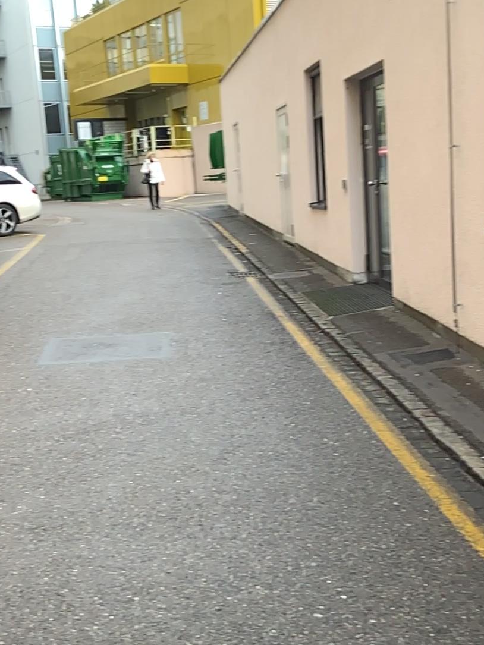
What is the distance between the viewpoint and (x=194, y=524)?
3.99 m

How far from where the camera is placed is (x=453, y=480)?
4.35 meters

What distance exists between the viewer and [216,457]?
15.6ft

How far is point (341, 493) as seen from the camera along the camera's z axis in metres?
4.27

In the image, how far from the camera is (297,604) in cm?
326

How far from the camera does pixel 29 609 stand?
130 inches

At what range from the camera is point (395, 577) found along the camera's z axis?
3444mm

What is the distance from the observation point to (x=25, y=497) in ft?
14.2
